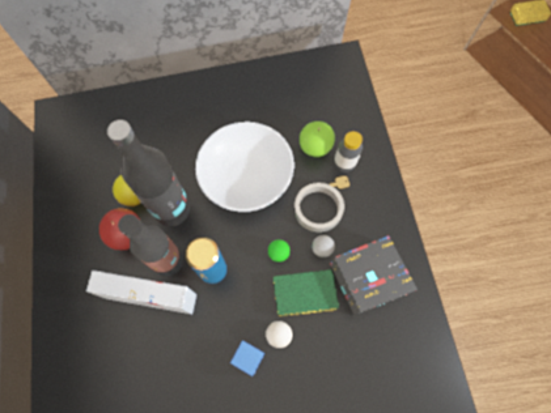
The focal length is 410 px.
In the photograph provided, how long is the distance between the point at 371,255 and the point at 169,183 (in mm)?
365

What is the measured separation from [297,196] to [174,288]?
29.1 cm

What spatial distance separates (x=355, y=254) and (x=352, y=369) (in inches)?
7.77

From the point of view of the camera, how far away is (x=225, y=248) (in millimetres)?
781

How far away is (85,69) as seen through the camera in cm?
100.5

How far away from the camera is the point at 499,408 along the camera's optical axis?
4.287 ft

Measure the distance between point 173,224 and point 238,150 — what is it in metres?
0.203

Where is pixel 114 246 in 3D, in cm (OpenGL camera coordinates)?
(-30.0, -7.4, -73.0)

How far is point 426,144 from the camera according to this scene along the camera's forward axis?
1.625 metres

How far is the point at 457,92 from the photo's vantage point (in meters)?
1.707

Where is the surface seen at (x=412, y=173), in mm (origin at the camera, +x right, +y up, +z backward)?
(502, 122, -1583)

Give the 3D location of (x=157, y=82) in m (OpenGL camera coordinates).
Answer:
(-0.269, 0.280, -0.915)

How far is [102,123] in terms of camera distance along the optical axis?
87.8 centimetres

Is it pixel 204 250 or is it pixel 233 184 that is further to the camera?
pixel 233 184

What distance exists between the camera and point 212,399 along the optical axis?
68.7 centimetres

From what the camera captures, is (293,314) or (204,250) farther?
(293,314)

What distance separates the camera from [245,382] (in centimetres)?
69.8

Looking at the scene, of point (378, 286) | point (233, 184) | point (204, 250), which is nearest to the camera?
point (204, 250)

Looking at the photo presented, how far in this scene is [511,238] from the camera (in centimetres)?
149.8

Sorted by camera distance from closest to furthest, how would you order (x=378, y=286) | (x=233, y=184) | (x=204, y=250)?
(x=204, y=250), (x=378, y=286), (x=233, y=184)

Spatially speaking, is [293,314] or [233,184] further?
[233,184]

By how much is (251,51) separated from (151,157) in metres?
0.594

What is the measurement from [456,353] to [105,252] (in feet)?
2.174
